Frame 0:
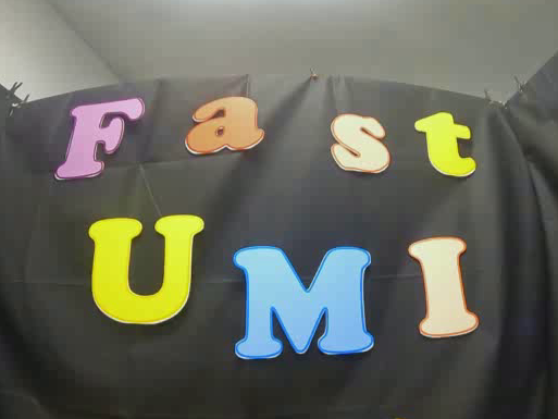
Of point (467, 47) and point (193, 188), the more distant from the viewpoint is point (467, 47).
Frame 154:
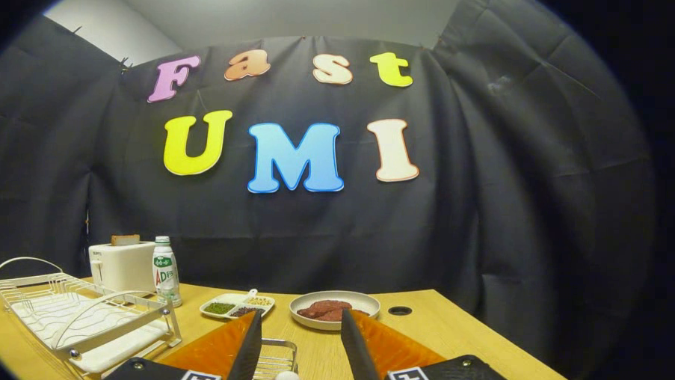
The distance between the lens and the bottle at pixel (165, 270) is 41.4 centimeters.
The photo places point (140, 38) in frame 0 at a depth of 171.5 centimeters.
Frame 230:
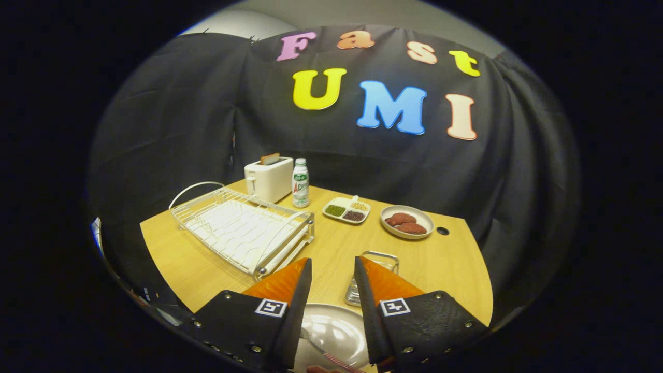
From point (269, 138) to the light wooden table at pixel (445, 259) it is 102.7 centimeters.
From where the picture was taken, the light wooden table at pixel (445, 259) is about 37.3 centimeters away.
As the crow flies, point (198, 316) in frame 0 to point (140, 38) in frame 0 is 183.5 centimeters.
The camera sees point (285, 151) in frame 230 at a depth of 88.5 centimeters.
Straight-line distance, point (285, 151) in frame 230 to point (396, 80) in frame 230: 72.6 centimeters.
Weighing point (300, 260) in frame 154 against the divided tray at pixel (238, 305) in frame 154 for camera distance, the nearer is the divided tray at pixel (238, 305) in frame 154.
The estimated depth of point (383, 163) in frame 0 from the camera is 92.2 centimeters.
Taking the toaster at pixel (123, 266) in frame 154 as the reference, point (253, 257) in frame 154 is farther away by 37.9 centimeters.
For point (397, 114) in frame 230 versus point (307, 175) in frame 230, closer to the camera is point (307, 175) in frame 230.
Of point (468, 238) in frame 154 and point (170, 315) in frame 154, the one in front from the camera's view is point (170, 315) in frame 154.
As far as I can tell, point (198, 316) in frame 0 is 75.5 centimeters from the camera.
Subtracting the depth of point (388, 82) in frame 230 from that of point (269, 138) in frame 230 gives 26.8 centimeters.
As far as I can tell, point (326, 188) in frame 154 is 81.7 centimeters from the camera.
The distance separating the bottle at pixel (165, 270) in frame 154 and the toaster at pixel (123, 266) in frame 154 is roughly 11.1 centimeters.
